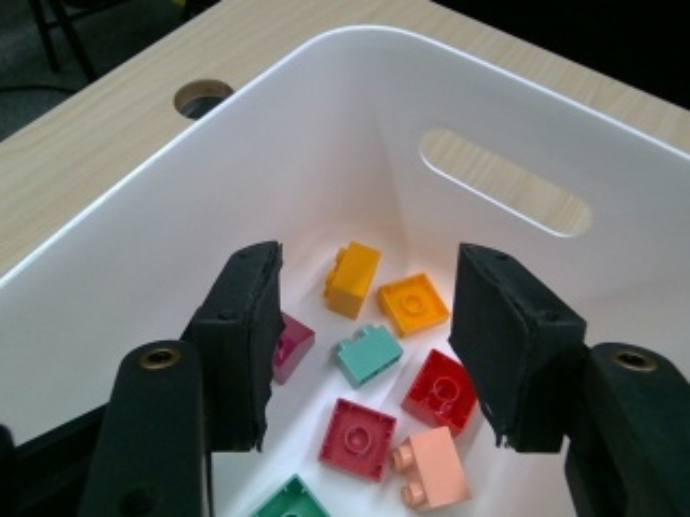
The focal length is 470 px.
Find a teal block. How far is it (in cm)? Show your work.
Pixel: (369, 352)
Edge pixels: (342, 369), (392, 336)
Size in pixels = sqrt((392 - 342)^2 + (369 - 336)^2) = 60 px
Real size: about 3.3 cm
Distance from the camera = focal length * real size / size in pixels = 470 * 3.3 / 60 = 25.9 cm
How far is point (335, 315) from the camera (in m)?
0.279
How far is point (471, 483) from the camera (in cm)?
23.8
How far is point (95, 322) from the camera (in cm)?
16.0
